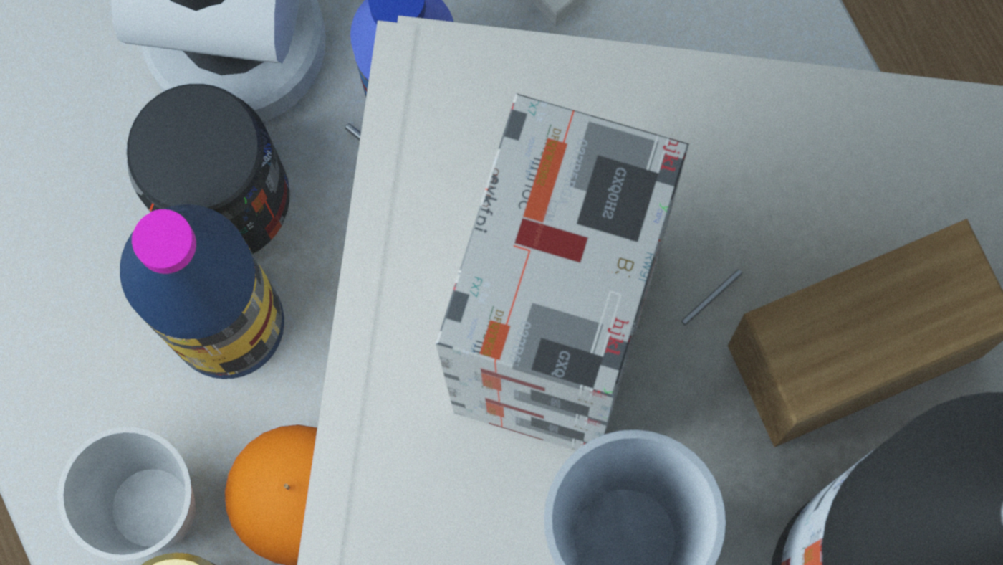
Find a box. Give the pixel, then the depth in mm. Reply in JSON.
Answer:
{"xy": [557, 272], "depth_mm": 695}

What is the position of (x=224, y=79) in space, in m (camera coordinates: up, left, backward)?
(0.122, 0.167, -1.220)

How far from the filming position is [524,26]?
4.137ft

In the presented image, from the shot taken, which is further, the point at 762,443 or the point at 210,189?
the point at 210,189

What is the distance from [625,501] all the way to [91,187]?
1.734 ft

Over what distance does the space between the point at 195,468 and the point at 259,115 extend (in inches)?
8.57

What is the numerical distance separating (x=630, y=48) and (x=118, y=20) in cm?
36.7

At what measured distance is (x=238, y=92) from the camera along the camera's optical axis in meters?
1.218

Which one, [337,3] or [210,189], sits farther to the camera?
[337,3]

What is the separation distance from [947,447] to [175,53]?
0.739 m

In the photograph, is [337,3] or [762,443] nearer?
[762,443]

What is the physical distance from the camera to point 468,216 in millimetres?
869

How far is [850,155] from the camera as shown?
2.860ft

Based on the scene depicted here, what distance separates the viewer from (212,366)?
1171 mm

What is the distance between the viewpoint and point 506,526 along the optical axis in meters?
0.841

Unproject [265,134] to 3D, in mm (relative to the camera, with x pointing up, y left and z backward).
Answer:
(84, 134, -1148)

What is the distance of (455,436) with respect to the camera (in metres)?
0.849

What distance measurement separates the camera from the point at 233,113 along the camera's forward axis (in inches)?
44.54
